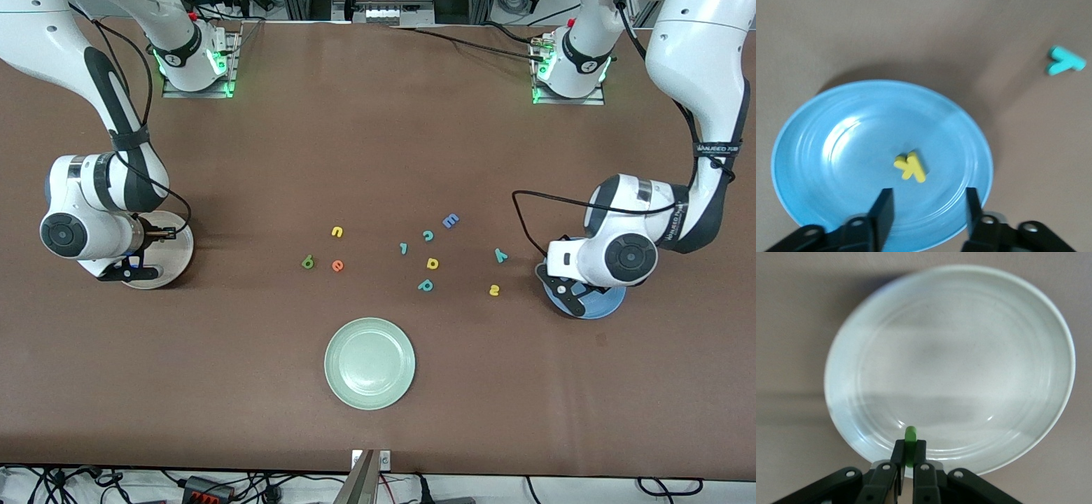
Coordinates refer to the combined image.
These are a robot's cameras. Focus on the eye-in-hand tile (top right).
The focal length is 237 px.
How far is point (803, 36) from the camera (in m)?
0.187
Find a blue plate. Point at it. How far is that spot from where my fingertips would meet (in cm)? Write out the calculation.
Where the fingertips would meet: pixel (929, 200), depth ≈ 16.4 cm
Blue plate: pixel (827, 145), depth ≈ 21.7 cm
Ahead = object depth − fingertip depth = 21.7 − 16.4 = 5.3 cm
Right of the fingertips ≈ -9.8 cm
Down from the fingertips ≈ -3.1 cm
Distance = √(ahead² + right² + down²) = √(5.3² + (-9.8)² + (-3.1)²) = 11.6 cm
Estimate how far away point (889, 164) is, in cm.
23.2
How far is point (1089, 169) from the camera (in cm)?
26.7
